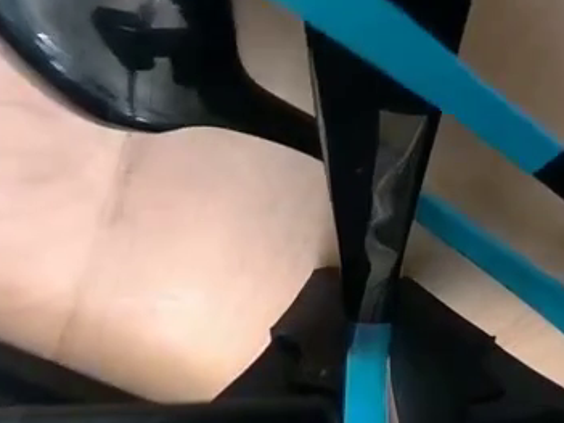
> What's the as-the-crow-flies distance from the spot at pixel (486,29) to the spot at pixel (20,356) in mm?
139
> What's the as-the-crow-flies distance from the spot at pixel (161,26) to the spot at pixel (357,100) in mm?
29
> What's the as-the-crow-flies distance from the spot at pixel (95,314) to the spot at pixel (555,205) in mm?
105
